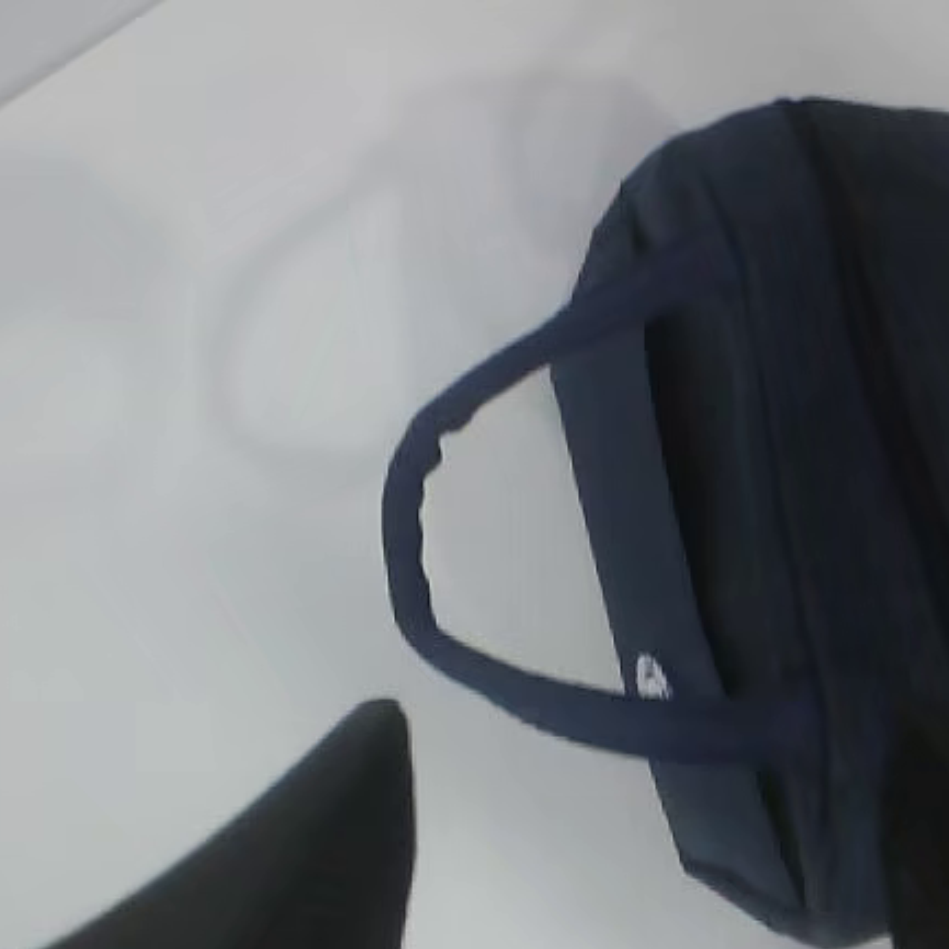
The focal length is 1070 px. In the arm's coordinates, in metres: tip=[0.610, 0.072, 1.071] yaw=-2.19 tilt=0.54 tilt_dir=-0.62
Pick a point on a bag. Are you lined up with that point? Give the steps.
Bag: at (862, 492)
Spot straight below the gripper: (635, 722)
Offset right in the image ≈ 0.057 m
Offset up in the image ≈ 0.059 m
Image right, in the arm's axes = (cos(yaw), sin(yaw)) = (cos(-2.19), sin(-2.19)) = (-0.580, -0.814)
Image up, in the arm's axes = (-sin(yaw), cos(yaw)) = (0.814, -0.580)
Move = offset right · image right + offset up · image up = 0.057 · (-0.580, -0.814) + 0.059 · (0.814, -0.580) = (0.015, -0.081) m
Target = tip + move = (0.610, 0.072) + (0.015, -0.081) = (0.625, -0.009) m
Distance to move = √(0.015² + (-0.081)²) = 0.082 m
Lined up (within 0.02 m)? 0.082 ≥ 0.02, so no
